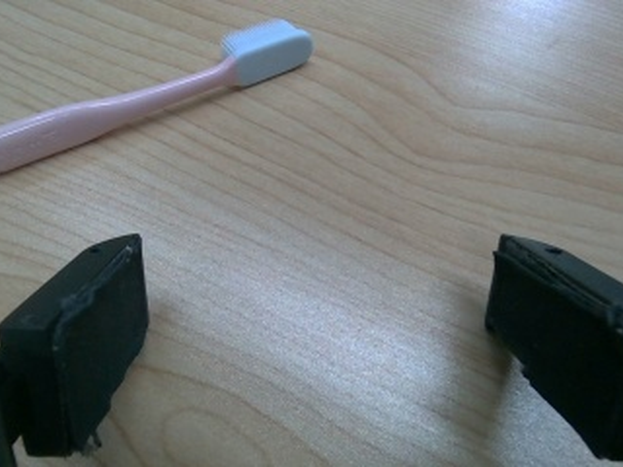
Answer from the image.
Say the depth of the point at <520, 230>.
0.118 m from the camera.
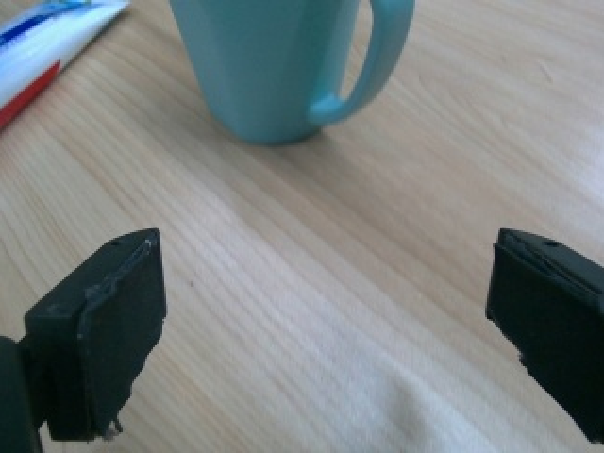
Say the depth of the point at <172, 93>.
0.235 m from the camera.
